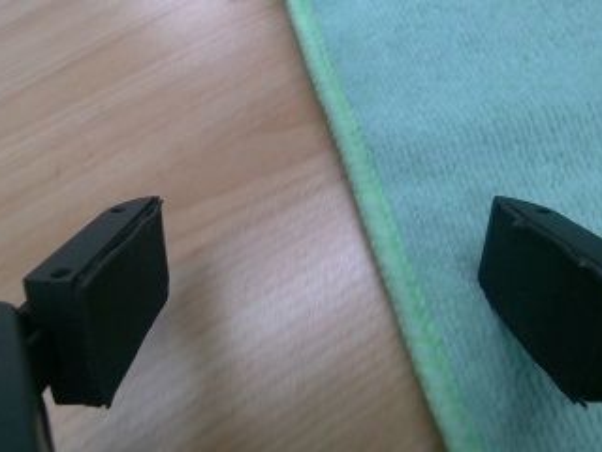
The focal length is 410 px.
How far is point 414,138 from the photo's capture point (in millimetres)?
121

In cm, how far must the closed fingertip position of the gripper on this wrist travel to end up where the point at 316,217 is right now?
0.6

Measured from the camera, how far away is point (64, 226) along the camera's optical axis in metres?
0.119

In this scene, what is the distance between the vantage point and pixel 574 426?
0.268 ft

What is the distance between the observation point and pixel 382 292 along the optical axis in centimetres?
10.4

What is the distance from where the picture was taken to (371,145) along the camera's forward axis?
0.121 meters

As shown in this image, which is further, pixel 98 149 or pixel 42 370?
pixel 98 149

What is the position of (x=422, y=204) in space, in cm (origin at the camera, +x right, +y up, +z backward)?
(3.3, 0.6, -11.3)

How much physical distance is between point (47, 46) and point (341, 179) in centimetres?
12.0

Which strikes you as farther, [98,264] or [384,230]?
[384,230]

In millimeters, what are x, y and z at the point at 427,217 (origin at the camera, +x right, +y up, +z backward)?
(35, 2, -111)

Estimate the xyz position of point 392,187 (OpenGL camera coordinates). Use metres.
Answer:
(0.026, 0.011, -0.116)

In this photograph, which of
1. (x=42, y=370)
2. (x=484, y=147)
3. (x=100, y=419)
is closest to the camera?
(x=42, y=370)

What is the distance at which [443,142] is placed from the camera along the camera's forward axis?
0.393 feet

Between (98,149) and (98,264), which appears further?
(98,149)

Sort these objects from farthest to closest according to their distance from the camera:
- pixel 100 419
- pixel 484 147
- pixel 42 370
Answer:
pixel 484 147
pixel 100 419
pixel 42 370

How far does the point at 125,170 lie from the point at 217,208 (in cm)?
3.3

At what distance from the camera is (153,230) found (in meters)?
0.087

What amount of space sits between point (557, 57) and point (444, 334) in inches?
3.79

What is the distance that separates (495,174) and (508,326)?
0.046 metres

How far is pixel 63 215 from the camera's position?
0.394 ft

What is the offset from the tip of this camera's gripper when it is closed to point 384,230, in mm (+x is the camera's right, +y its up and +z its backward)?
(18, -6, -3)

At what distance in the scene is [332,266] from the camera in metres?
0.108

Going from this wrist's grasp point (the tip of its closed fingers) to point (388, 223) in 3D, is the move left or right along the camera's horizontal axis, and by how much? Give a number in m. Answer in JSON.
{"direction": "right", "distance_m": 0.020}

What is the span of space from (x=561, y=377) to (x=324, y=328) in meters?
0.050

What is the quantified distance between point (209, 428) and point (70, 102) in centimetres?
11.3

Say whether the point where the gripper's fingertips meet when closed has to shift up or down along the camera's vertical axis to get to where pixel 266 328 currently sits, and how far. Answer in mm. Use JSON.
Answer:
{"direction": "down", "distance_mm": 30}
